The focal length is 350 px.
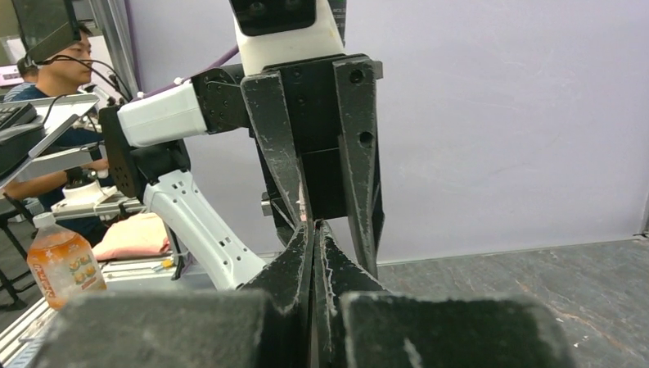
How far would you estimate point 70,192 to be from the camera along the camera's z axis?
3.844 ft

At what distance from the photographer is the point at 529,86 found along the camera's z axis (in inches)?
26.02

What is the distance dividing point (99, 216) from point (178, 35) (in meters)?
0.792

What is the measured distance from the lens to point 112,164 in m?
0.470

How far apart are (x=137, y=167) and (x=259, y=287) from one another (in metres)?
0.446

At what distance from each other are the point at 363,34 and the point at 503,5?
0.796 ft

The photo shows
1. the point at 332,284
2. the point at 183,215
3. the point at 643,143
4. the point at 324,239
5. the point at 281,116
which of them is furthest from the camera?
the point at 643,143

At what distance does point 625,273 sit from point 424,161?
385mm

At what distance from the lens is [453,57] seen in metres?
0.647

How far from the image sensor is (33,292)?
6.784 feet

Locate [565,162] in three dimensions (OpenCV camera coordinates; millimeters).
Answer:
(483, -42, 712)

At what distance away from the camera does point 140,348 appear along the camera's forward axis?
1.19 inches

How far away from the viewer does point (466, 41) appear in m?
0.636

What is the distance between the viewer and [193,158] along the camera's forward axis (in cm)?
73.0

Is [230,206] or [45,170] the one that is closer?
[45,170]

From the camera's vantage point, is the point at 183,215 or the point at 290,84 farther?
the point at 183,215

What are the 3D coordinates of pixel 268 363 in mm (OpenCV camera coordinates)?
(-6, 19, 37)

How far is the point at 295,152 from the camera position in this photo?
0.630 feet

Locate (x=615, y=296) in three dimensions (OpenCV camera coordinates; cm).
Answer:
(45.6, 17.6, 55.7)

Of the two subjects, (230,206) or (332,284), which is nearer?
(332,284)

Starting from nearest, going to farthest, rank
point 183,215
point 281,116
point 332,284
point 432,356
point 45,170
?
point 432,356
point 332,284
point 281,116
point 183,215
point 45,170

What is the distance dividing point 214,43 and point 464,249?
66.6 cm

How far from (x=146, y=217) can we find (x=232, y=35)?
2.003 feet
